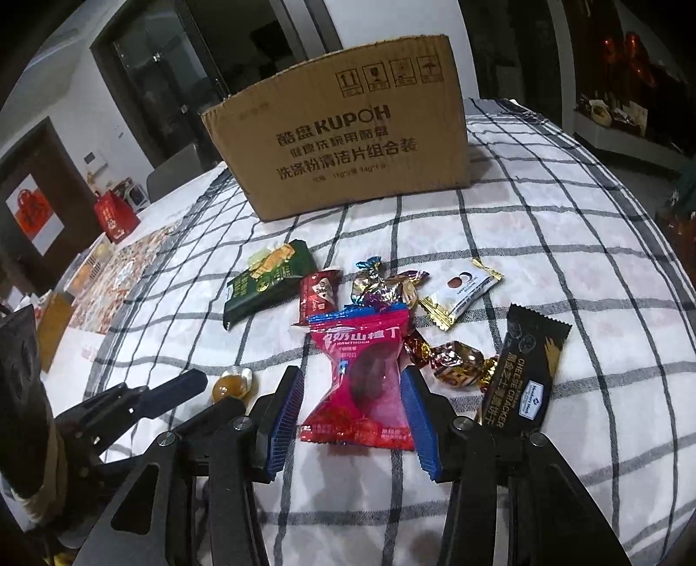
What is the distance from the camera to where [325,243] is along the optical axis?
24.0 centimetres

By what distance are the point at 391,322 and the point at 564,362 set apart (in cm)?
10.6

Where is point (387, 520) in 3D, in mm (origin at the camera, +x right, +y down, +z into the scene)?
(17, 108, 98)

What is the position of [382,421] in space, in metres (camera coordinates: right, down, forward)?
(0.015, 0.058, 0.119)

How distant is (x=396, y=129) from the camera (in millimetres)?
193

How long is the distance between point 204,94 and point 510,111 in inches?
67.55

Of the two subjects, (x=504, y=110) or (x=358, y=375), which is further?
(x=504, y=110)

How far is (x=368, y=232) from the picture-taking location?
0.232 m

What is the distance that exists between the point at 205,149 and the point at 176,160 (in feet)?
3.365

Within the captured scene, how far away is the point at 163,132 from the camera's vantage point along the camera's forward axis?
131.4 cm

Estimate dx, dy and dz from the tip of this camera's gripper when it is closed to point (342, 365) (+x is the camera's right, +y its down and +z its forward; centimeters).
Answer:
(-0.6, -0.4, 0.0)

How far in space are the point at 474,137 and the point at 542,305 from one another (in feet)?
0.970

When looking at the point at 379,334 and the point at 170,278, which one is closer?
the point at 379,334

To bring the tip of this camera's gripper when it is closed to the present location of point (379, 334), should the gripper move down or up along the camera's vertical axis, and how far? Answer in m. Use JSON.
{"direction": "up", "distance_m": 0.018}

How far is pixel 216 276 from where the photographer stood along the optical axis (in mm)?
268

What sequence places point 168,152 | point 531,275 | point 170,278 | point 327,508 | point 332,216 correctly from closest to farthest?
point 327,508
point 531,275
point 332,216
point 170,278
point 168,152

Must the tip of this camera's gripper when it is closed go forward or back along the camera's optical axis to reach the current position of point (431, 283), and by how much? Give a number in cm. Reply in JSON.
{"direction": "forward", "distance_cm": 4.9}

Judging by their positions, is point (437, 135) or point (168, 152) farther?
point (168, 152)

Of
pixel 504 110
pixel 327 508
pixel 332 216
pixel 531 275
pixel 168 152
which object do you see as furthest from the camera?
pixel 168 152

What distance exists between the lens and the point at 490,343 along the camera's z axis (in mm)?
139

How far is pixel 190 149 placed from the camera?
0.682 m

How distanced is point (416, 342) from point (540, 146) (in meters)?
0.346

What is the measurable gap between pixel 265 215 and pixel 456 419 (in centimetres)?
28.4

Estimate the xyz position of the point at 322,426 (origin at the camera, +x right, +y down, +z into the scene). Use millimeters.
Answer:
(-15, 63, 122)

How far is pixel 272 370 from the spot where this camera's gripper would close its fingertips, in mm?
71

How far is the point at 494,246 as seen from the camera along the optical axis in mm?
180

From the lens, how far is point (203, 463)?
62mm
